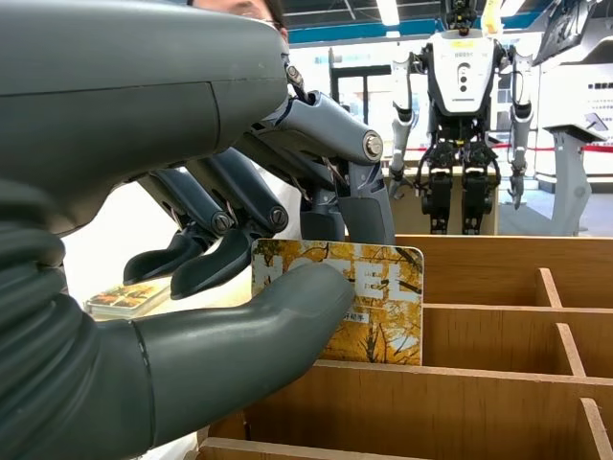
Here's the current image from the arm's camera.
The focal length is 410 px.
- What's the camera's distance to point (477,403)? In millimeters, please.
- 116 millimeters
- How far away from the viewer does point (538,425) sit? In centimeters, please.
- 11.2 centimeters
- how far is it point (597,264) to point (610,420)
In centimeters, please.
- 6.6 centimeters
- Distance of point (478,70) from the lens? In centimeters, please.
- 192.1 centimeters
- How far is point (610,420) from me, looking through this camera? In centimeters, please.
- 10.6 centimeters
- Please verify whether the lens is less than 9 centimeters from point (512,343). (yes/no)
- No
